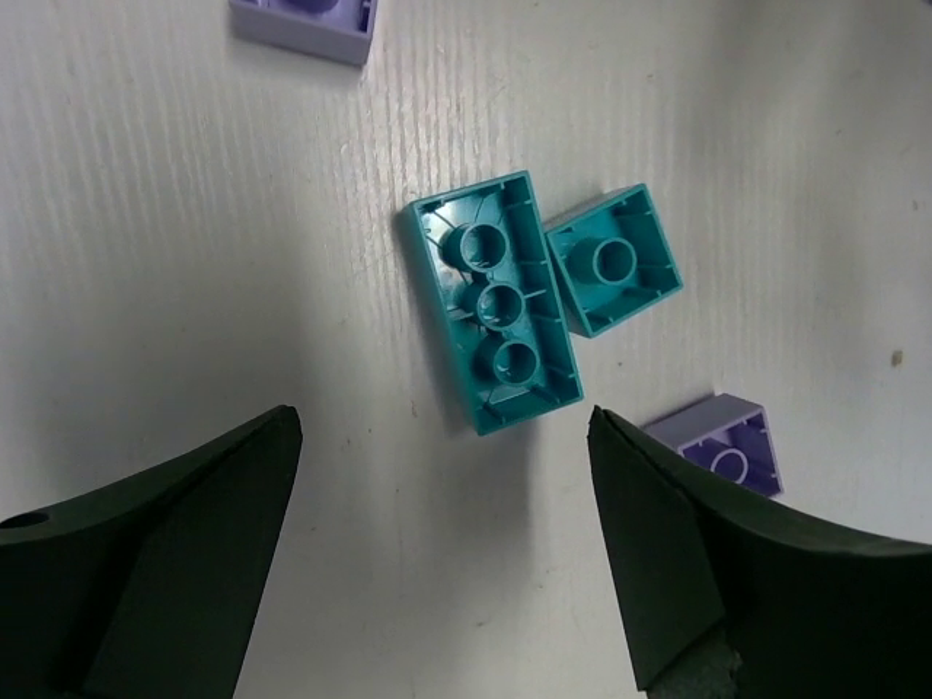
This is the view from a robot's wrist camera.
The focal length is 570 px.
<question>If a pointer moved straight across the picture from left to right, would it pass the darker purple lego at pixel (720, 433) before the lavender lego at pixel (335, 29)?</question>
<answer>No</answer>
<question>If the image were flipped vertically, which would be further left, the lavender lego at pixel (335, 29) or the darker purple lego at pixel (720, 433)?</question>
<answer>The lavender lego</answer>
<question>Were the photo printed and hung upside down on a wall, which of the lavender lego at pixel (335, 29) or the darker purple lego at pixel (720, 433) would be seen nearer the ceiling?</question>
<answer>The darker purple lego</answer>
